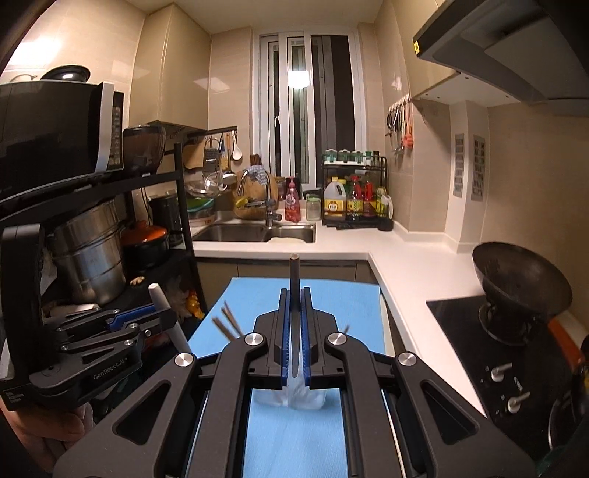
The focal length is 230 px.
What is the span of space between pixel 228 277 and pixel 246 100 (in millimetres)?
1152

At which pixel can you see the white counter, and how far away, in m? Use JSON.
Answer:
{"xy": [405, 272], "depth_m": 0.736}

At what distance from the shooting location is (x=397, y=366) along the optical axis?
61mm

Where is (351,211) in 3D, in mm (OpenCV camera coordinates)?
(335, -170, 1286)

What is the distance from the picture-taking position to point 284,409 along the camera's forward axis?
345mm

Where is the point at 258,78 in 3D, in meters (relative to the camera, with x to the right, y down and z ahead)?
(-0.250, -1.142, 1.275)

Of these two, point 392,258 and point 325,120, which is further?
point 325,120

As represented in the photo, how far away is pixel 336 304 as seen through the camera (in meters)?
0.660

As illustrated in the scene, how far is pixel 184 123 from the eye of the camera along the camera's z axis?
1.073 m

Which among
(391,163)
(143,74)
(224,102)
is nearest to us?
(143,74)

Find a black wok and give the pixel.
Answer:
[523,286]

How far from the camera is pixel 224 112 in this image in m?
1.311

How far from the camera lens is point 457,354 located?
1.164 ft

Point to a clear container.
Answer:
[304,395]

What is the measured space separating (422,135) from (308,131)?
0.800m

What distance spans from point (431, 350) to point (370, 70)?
1.598 meters

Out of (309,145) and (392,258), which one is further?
(309,145)

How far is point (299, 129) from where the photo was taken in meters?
1.426

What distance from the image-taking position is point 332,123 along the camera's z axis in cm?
136.9

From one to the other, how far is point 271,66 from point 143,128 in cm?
117.5

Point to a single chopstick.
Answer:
(294, 312)
